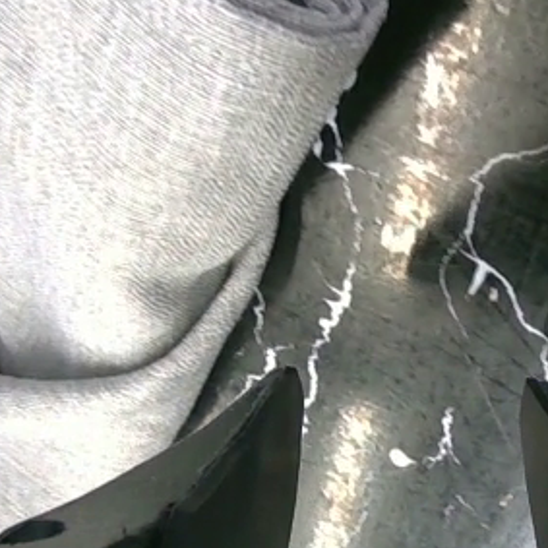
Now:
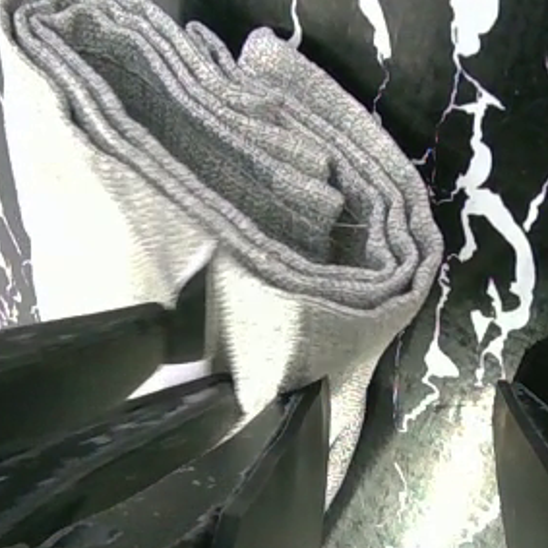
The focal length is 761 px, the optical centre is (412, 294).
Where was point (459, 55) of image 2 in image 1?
out of view
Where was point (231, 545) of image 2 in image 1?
on the gripper
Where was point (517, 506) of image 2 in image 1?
on the gripper
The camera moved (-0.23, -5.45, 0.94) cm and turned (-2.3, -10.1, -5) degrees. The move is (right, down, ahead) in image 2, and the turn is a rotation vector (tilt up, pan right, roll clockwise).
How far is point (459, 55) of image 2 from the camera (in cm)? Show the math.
Same point in image 1: out of view, so can't triangulate
Depth ~ 12.6 cm
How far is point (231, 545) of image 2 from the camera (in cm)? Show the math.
Same point in image 1: it moves with the camera, so can't triangulate
Depth ~ 7.3 cm
